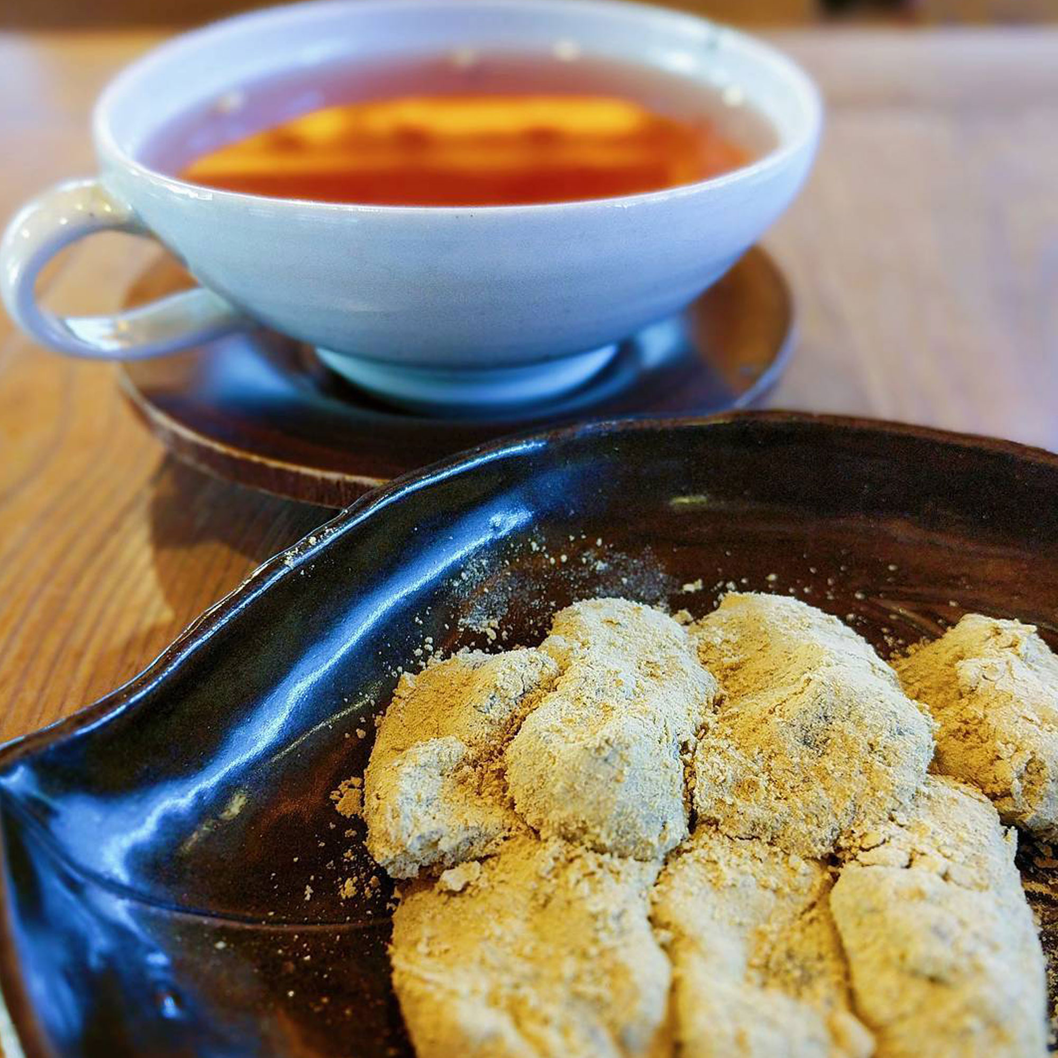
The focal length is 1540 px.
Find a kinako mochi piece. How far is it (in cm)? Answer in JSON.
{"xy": [801, 729], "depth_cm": 19.2}
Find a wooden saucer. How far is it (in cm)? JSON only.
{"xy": [375, 443], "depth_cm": 23.6}
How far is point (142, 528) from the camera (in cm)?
24.3
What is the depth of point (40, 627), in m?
0.23
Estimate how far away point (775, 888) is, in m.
0.18
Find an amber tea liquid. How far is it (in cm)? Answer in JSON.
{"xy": [462, 131], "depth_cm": 28.2}
